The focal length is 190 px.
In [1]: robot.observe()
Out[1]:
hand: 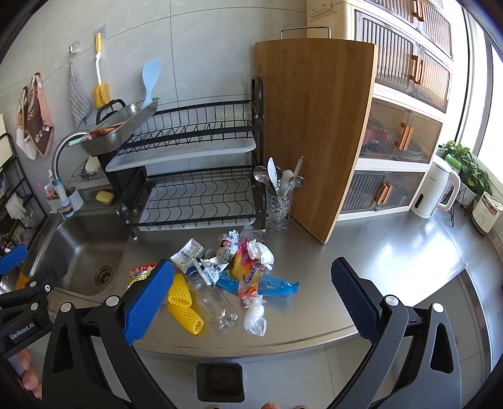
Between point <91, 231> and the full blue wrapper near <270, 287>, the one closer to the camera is the full blue wrapper near <270, 287>.
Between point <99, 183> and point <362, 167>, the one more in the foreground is point <362, 167>.
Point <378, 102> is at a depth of 12.8 inches.
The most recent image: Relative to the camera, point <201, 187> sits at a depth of 25.6 inches.
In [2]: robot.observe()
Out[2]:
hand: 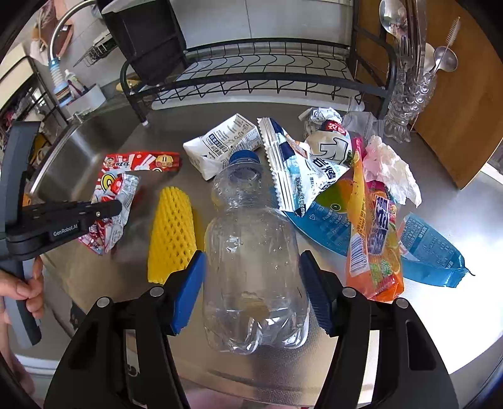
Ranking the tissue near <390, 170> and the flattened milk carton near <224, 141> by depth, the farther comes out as the flattened milk carton.
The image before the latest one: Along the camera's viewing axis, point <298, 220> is 22.6 inches out.
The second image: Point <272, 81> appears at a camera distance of 9.8 inches.
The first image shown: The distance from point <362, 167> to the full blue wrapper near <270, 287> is 15.0 inches.
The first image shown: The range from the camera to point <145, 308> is 2.9 inches.
